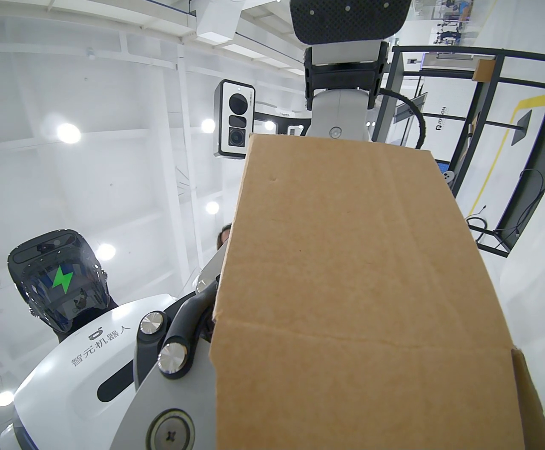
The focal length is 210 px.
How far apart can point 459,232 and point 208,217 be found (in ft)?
14.290

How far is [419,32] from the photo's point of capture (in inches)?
116.59

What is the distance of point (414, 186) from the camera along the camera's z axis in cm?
7.7

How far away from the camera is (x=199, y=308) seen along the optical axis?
0.245 ft

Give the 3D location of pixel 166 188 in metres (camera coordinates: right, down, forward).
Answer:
(-1.478, -0.582, 3.549)

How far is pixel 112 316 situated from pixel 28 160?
3457 millimetres

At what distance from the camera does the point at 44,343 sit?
2.995 metres

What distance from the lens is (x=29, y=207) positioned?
2.574 metres

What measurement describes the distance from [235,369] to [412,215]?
3.09 inches

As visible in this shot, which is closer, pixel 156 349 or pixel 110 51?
pixel 156 349

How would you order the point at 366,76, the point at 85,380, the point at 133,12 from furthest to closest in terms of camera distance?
the point at 133,12 > the point at 85,380 > the point at 366,76

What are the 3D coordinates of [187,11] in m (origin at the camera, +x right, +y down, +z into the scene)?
(-1.008, -3.422, 3.077)

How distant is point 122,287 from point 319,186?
4.265 meters

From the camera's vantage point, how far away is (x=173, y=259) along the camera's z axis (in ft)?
13.058

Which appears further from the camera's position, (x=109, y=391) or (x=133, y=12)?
(x=133, y=12)

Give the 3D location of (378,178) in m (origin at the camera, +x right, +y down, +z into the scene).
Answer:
(0.051, -0.018, 0.080)

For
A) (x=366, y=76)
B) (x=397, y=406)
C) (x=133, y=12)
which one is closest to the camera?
(x=397, y=406)

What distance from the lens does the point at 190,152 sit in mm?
3707

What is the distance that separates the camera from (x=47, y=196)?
2.677 m

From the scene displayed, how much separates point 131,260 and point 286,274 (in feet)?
13.510

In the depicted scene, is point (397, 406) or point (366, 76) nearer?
point (397, 406)

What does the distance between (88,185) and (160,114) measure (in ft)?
4.956

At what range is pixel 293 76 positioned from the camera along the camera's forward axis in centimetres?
454.2
